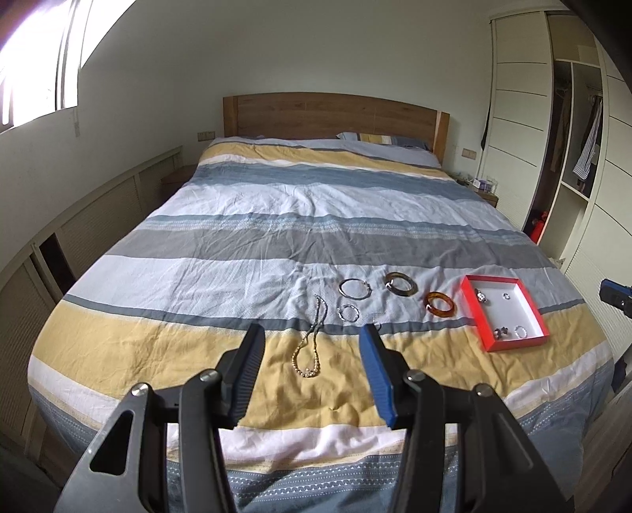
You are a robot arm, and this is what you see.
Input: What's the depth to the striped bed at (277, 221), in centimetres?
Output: ~74.0 cm.
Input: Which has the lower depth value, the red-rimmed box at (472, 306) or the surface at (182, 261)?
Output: The red-rimmed box at (472, 306).
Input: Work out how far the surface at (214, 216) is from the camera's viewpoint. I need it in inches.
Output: ~30.1 in.
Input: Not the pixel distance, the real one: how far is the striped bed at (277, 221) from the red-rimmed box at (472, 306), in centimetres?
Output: ~59.7 cm.
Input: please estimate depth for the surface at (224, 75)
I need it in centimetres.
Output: ~141.4 cm.
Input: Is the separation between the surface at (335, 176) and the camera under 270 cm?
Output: Yes.
